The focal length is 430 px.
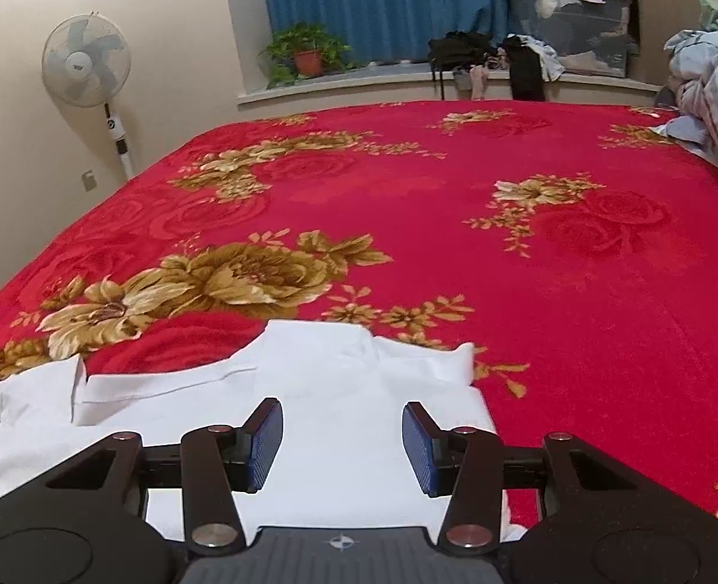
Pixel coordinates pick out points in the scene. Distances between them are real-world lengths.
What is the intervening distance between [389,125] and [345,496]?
1046 millimetres

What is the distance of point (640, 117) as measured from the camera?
1120 mm

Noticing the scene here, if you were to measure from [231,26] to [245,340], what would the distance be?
1862 mm

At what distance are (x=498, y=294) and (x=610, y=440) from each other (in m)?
0.196

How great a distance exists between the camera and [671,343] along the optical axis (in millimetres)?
326

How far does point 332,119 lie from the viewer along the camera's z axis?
1236mm

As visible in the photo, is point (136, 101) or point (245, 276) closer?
point (245, 276)

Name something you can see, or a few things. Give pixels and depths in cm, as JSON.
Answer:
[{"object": "standing fan", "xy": [88, 65], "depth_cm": 142.0}, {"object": "white garment", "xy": [329, 432], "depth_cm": 27.6}, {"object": "potted plant", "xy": [305, 54], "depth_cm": 201.4}, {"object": "red flowered blanket", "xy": [551, 279], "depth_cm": 43.3}]

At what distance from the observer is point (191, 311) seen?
0.451m

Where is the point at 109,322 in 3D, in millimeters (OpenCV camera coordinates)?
(-299, 34, 459)

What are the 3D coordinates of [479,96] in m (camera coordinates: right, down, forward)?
(0.528, -0.849, 1.702)

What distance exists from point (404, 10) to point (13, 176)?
217.2cm

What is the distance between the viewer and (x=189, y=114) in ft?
6.165

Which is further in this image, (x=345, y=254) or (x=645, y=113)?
(x=645, y=113)

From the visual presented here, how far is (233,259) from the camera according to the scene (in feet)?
1.777

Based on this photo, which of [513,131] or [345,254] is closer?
[345,254]

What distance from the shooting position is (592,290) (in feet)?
1.341

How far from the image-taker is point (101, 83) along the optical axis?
4.984ft
